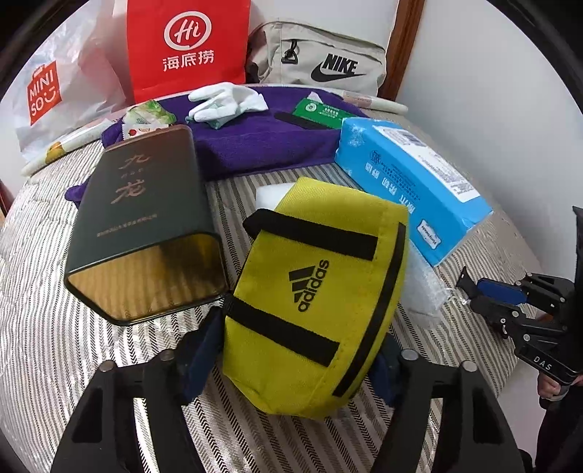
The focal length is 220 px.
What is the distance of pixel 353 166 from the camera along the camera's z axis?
20.8cm

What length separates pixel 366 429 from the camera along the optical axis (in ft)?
0.30

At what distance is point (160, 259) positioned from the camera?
81 mm

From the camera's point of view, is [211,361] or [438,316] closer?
[211,361]

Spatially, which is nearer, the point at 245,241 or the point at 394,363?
the point at 394,363

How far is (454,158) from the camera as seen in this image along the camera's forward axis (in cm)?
36.9

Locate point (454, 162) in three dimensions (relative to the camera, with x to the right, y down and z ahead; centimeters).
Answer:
(35.5, -19.0, 35.2)

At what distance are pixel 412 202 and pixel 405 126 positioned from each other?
15.64 inches

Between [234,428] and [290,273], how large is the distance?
0.290 ft

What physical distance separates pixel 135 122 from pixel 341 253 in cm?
25.1

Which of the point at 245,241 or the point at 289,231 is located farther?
the point at 245,241

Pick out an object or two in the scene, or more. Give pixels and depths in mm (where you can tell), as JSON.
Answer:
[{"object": "dark tin box", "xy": [142, 226], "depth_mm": 77}, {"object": "Miniso plastic bag", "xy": [55, 91]}, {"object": "green packet", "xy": [324, 111], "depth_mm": 276}, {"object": "beige Nike bag", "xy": [321, 62], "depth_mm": 331}, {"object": "red paper bag", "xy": [188, 47]}, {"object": "purple towel", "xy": [255, 142], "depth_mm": 182}]

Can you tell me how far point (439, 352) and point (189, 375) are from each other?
0.16 m

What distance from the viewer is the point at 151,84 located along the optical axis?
10.55 inches

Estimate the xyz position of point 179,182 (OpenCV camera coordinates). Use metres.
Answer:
(-0.052, -0.033, 0.095)

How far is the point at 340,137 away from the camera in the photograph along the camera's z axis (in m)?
0.21

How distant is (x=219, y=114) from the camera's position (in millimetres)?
230

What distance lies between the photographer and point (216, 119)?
0.23m
